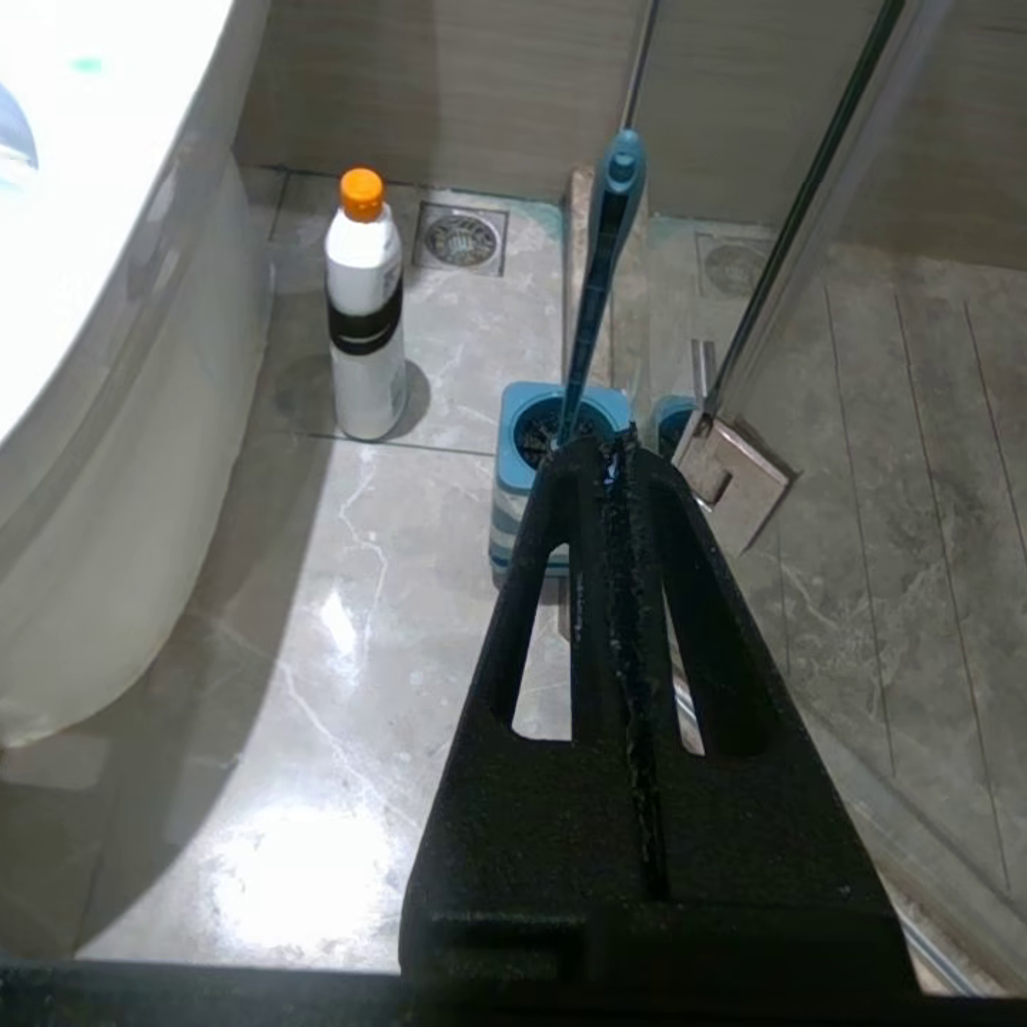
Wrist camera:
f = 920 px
(1) How wide is the cleaner at 363,247 from the gripper's point of view? [centimeters]
Solution: 6
(2) How far is the orange cap at 363,187 from where the picture was taken? [centimeters]
Solution: 68
(3) please estimate depth for the cleaner at 363,247
[centimeters]
Solution: 70
